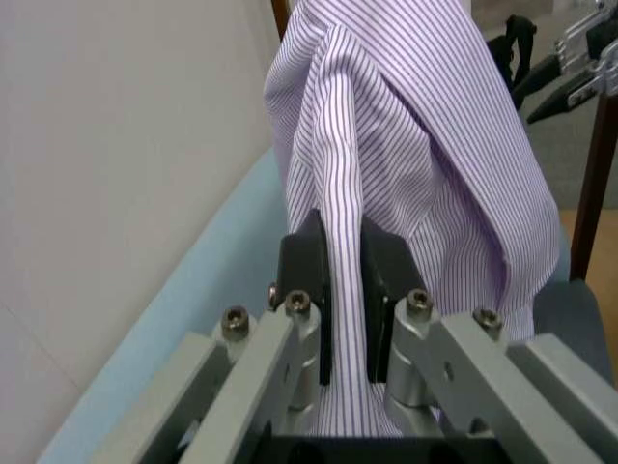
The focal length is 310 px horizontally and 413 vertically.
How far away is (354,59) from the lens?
0.146 m

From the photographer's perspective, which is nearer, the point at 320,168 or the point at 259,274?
the point at 320,168

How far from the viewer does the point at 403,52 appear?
6.05 inches

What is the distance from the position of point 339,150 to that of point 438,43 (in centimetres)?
7.2

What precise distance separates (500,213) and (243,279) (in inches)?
21.98

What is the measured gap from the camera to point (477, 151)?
162 mm

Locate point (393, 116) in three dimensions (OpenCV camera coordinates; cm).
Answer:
(4.2, -4.3, 15.3)

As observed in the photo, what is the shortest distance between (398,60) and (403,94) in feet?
0.041

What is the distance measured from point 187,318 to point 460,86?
524 millimetres

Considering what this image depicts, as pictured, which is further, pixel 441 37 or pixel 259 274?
pixel 259 274

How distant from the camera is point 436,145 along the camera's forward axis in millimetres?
165

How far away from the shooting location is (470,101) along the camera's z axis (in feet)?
0.528

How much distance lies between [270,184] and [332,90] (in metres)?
0.643

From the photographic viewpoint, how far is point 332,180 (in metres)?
0.133

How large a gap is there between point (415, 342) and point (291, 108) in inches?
5.01

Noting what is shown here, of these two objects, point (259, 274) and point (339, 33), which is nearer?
point (339, 33)

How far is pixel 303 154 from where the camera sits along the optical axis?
0.532 feet

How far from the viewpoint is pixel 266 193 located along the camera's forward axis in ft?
2.496

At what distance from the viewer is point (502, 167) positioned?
0.540 feet

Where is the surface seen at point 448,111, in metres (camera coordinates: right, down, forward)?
(0.072, -0.047, 0.159)

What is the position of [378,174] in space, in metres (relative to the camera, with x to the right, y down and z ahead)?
(0.036, -0.023, 0.159)
